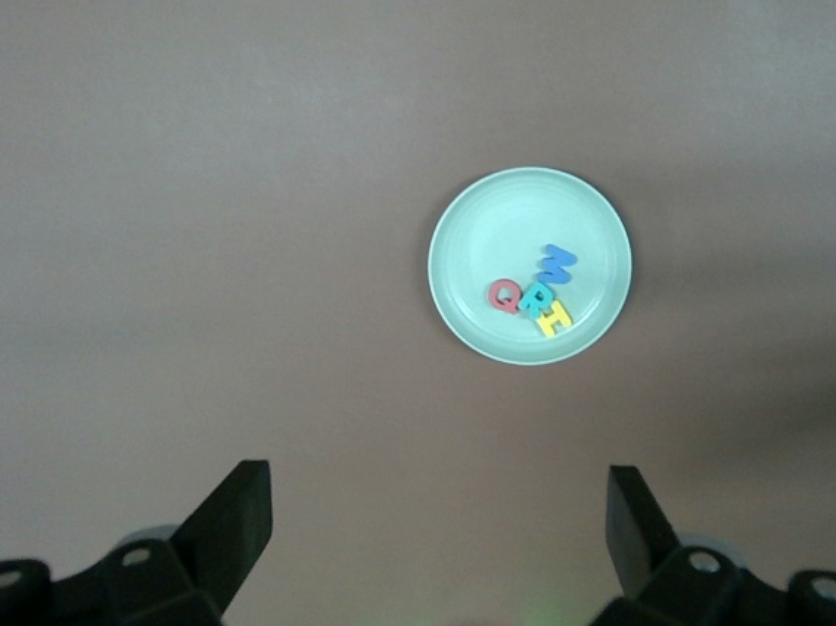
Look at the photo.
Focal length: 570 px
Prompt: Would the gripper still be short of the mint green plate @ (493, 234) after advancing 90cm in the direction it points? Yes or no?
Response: no

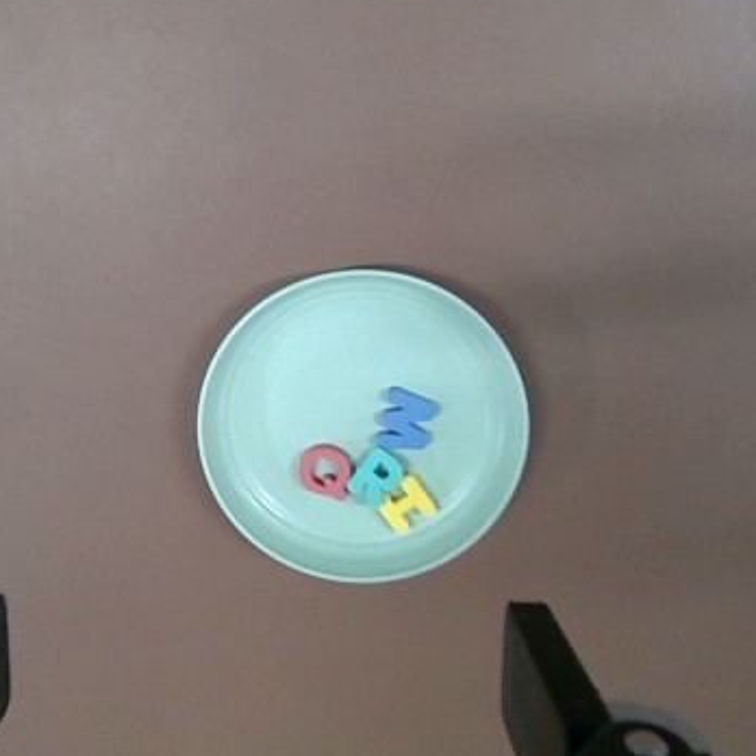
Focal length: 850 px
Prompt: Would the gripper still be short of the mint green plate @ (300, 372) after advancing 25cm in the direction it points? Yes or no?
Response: yes

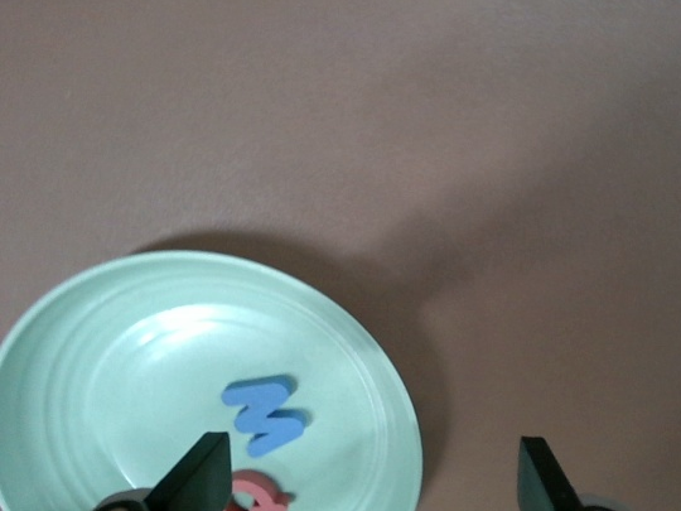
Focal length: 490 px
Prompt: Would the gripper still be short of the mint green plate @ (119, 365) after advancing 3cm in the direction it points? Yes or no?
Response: yes

